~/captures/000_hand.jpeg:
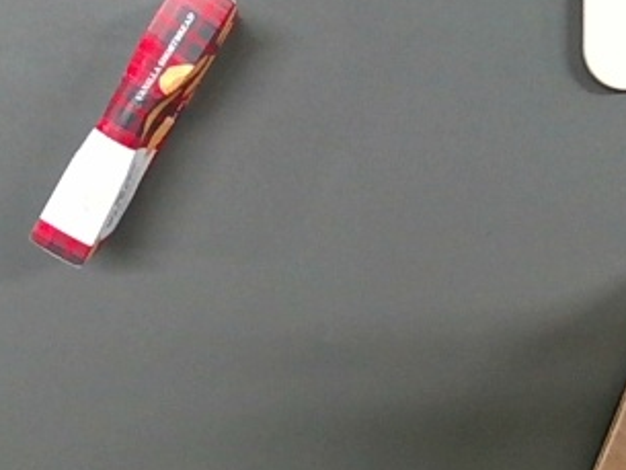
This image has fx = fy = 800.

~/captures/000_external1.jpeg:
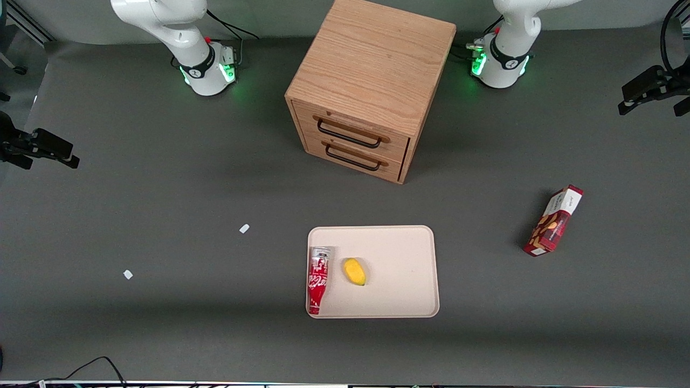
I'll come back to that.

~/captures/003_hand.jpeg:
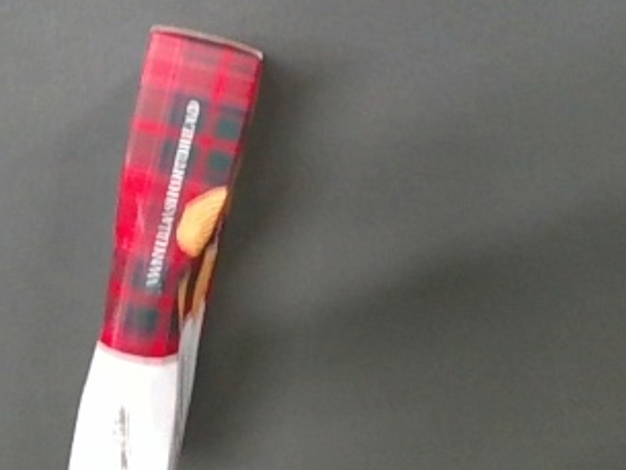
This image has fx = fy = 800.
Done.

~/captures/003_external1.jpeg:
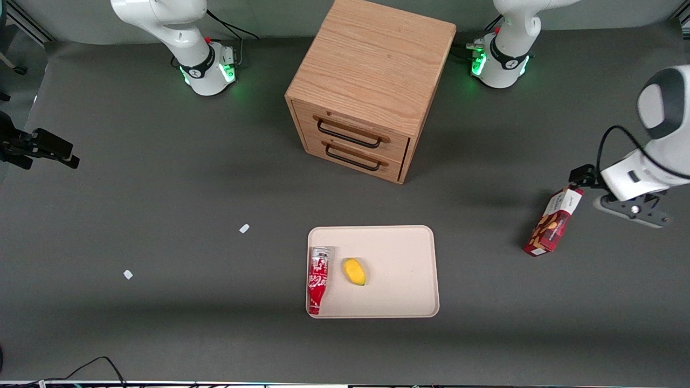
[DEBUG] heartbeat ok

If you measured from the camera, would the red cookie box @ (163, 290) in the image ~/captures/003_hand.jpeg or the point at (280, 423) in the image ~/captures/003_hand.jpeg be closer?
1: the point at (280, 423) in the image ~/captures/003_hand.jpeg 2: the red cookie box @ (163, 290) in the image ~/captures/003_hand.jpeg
2

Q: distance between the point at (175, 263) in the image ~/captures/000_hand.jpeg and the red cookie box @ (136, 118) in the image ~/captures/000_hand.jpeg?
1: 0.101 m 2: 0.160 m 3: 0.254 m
2

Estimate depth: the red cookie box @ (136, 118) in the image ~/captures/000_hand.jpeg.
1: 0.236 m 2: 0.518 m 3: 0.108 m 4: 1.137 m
2

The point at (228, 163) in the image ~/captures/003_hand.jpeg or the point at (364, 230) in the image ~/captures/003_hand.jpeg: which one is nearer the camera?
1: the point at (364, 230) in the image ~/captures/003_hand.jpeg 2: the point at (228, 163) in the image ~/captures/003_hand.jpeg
2

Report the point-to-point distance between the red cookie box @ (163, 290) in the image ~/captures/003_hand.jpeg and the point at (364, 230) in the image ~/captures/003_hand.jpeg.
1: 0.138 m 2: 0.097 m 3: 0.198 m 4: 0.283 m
1

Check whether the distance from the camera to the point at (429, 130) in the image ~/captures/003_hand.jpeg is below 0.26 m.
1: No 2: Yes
1

